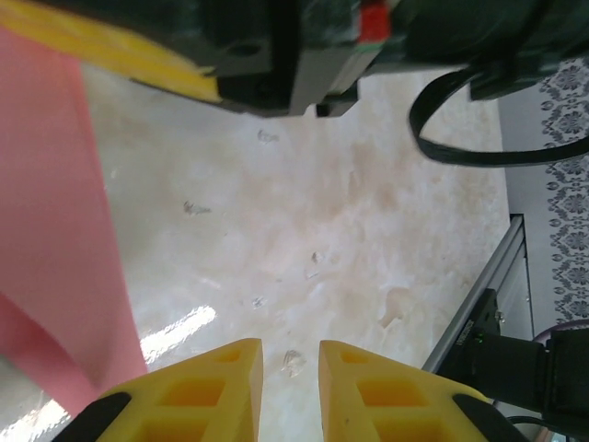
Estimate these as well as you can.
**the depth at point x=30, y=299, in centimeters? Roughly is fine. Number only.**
11

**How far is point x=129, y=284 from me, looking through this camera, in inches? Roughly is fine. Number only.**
5

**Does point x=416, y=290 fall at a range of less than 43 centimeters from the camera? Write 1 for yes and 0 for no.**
1

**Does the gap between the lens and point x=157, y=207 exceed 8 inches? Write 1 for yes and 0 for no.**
0

